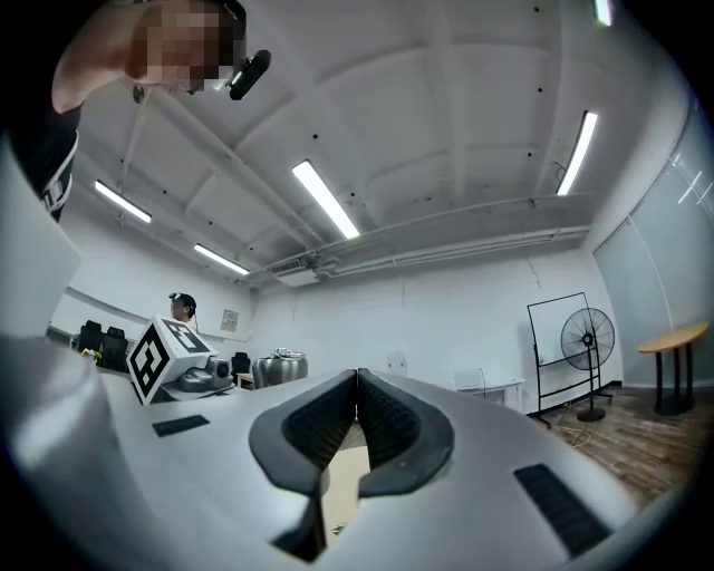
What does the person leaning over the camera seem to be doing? Apparently operating or testing a gripper.
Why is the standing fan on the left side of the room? It's actually on the right side.
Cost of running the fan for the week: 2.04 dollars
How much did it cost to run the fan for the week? Running the fan for the week cost 2.04 dollars.
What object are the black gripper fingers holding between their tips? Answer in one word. Nothing
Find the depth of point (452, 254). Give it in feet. Maybe 8.0 feet.
